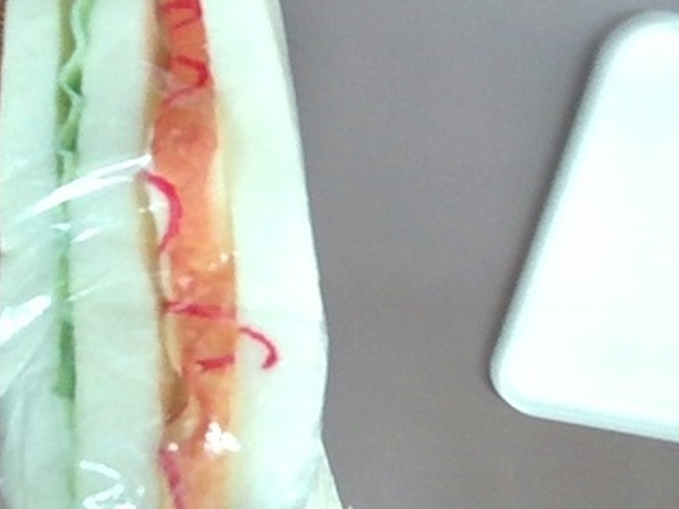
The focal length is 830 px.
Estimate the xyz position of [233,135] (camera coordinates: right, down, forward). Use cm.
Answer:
(-1.7, -2.0, 13.3)

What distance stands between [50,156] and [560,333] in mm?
459

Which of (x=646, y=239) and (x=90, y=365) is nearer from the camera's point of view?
(x=90, y=365)

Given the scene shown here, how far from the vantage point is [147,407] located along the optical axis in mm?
120

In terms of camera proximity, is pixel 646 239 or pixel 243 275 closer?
pixel 243 275

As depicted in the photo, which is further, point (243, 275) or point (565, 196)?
point (565, 196)

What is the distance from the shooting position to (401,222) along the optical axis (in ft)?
1.679

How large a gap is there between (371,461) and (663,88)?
0.308 meters

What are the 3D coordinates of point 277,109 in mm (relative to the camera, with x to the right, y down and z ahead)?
(-10, -24, 137)

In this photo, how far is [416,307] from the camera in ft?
1.762

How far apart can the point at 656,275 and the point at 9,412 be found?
0.481 meters

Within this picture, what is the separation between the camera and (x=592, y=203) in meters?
0.511

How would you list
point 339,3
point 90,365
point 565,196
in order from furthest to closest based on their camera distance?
point 565,196, point 339,3, point 90,365

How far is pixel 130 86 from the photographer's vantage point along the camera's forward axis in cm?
13.8

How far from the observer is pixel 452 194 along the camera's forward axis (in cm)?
50.6

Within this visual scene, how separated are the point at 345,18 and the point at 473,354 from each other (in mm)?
236

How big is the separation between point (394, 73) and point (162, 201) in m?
0.363

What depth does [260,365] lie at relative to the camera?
0.413 feet

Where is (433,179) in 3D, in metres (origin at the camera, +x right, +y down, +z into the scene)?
(0.056, -0.046, 0.502)

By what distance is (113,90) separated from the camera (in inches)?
5.46

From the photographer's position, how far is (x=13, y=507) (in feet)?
0.399

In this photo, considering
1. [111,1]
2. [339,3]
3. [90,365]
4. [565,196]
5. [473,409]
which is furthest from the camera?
[473,409]
